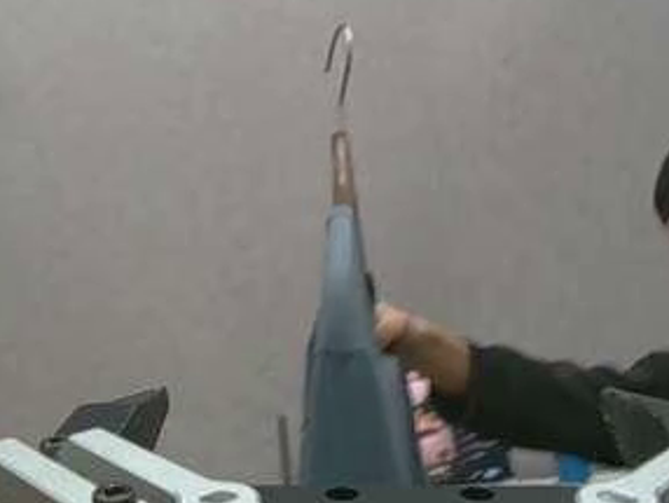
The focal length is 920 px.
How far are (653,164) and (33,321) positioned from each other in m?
1.281

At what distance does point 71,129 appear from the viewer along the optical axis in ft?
5.886

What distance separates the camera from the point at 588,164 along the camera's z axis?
6.324 feet

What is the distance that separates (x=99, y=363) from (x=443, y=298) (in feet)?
2.251

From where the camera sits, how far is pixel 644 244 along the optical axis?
1925 mm

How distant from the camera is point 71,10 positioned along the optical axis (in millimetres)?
1813

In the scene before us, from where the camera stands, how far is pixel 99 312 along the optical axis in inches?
69.80

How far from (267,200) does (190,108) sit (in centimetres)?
24.0

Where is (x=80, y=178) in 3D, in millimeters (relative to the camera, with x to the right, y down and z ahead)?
(-496, -144, 1789)

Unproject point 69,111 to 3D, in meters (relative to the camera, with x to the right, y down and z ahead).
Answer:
(-0.523, -0.279, 1.796)

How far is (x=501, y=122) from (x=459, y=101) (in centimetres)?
10.0

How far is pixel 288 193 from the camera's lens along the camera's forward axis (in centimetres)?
184.0

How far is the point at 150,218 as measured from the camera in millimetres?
1800

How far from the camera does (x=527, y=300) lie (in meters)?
1.886

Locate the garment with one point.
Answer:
(354, 366)
